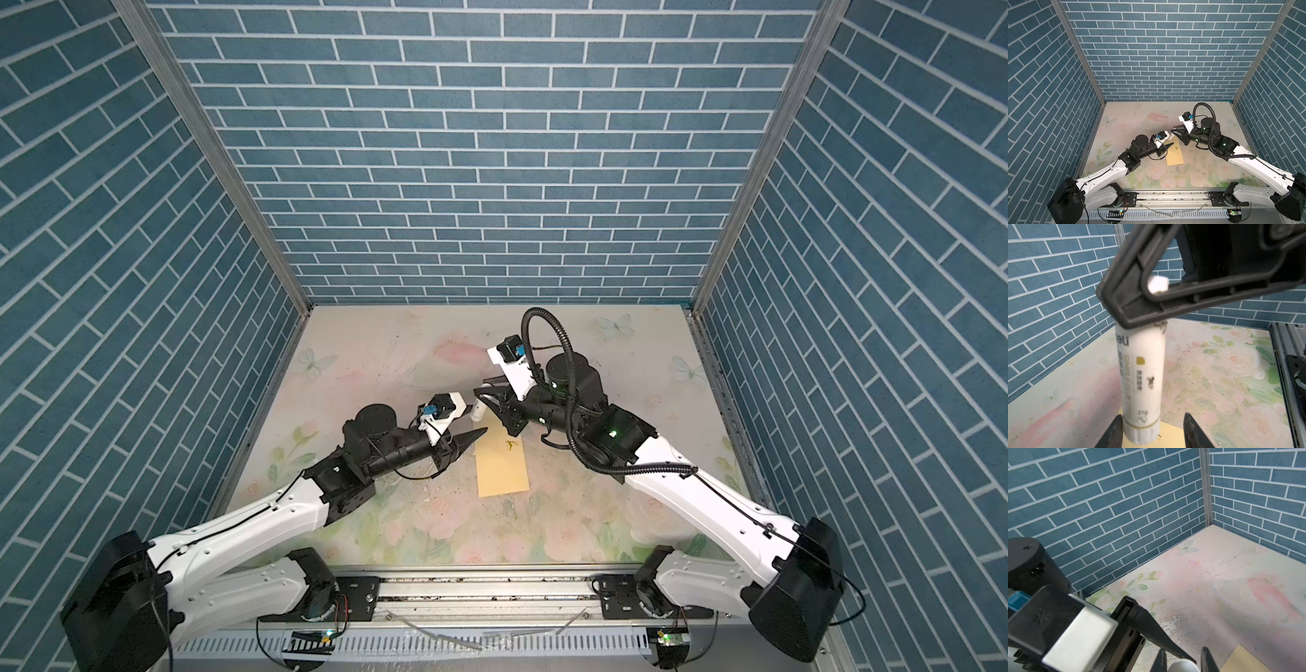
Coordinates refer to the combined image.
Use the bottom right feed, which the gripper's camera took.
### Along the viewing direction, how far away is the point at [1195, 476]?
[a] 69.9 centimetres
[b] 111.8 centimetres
a

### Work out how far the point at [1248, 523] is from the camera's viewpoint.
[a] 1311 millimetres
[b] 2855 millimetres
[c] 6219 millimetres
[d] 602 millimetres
d

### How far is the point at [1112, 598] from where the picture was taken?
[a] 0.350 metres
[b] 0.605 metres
b

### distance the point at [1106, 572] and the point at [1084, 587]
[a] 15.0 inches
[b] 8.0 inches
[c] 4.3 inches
c

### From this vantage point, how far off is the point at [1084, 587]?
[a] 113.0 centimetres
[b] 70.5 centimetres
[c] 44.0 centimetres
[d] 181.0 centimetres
b

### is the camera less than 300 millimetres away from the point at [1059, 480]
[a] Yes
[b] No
b

